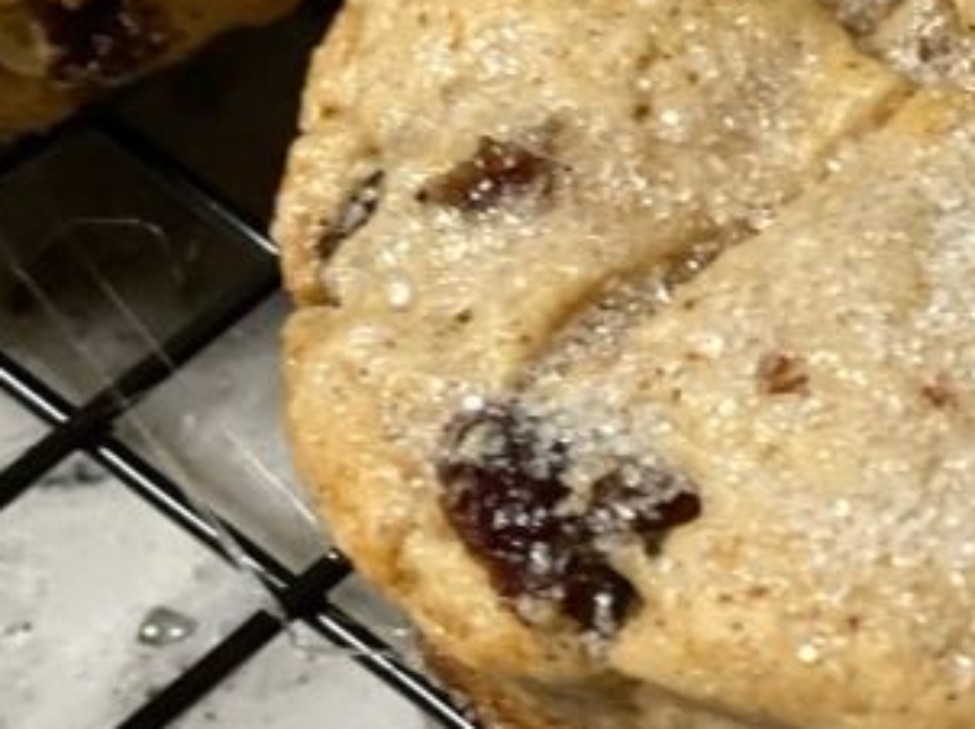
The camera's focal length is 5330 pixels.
Comparing the spot at x=921, y=375 with the spot at x=150, y=275, the nearer to the camera is the spot at x=921, y=375.
Relative to the camera, the dried cranberry piece @ x=553, y=514 sits at a depth of 9.7in.
Measured point to point, the spot at x=150, y=275 and the dried cranberry piece @ x=553, y=514 are 2.0in apart.
The camera sees the spot at x=537, y=43 at a depth of 10.3in.
The depth at the spot at x=92, y=233 is 11.4in.
The direct distance between the spot at x=921, y=375 and the spot at x=92, y=233 works out to 2.5in.
